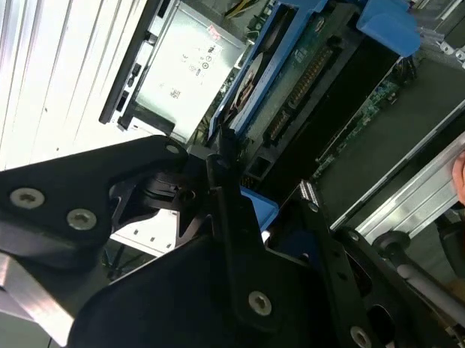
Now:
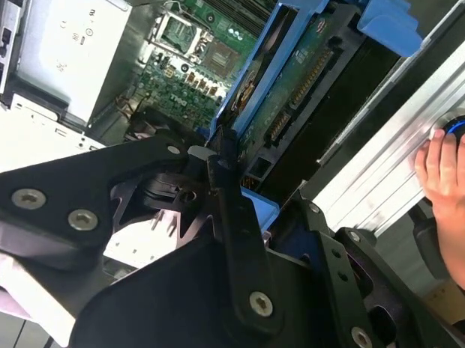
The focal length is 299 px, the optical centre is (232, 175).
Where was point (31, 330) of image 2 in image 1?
hidden
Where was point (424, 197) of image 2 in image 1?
[458, 202]
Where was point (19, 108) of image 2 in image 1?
[134, 129]
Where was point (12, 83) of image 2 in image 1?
[132, 108]
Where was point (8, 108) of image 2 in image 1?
[125, 129]
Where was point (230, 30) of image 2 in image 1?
hidden
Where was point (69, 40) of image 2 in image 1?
[186, 71]
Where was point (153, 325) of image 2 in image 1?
on the gripper
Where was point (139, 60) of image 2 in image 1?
hidden
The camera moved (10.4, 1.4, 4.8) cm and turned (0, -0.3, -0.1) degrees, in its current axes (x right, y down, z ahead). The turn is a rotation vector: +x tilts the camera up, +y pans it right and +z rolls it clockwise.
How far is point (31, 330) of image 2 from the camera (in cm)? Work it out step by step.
Same point in image 1: hidden, so can't triangulate
Estimated depth ~ 112.2 cm
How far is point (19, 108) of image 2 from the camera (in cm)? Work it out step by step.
Same point in image 1: (134, 129)
Lens distortion: small
Corrected for the turn = (134, 129) rotated by (0, 0.3, 0.1) degrees = (136, 129)
Disparity in x = 136 - 19 = 117 px
Pixels from centre = 136 - 232 = -96 px
Depth = (focal length * move right - pixels from centre * move ahead) / disparity = (299 * 10.4 - (-96) * 4.8) / 117 = (3109.6 - (-460.8)) / 117 = 3570.4 / 117 = 30.5 cm
